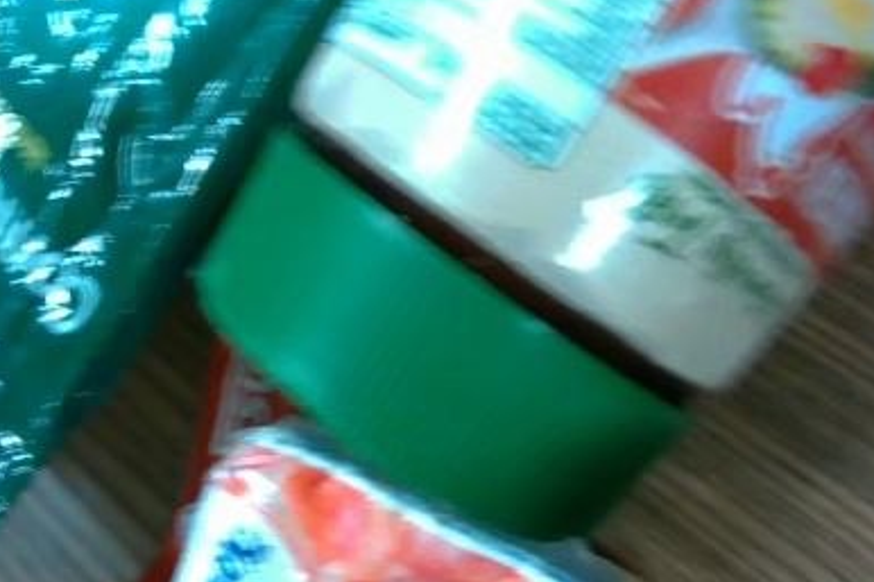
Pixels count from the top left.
Down or up in the picture: which way must the green lid go to end up at the bottle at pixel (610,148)?
up
Based on the image, is the green lid more than 50 millimeters across? Answer yes or no.
No.
Moving the green lid horizontally to reach the bottle: right or left?
right
